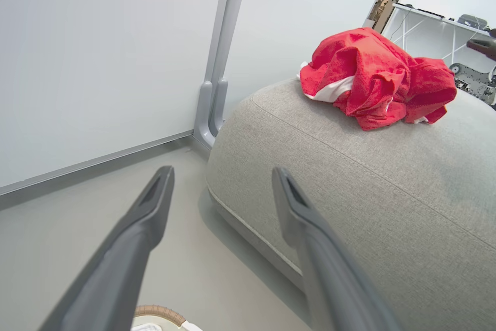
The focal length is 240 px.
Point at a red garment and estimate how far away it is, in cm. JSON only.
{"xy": [384, 86], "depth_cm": 31.9}
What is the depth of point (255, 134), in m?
0.410
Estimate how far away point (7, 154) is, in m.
0.436
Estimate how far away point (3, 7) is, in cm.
32.3
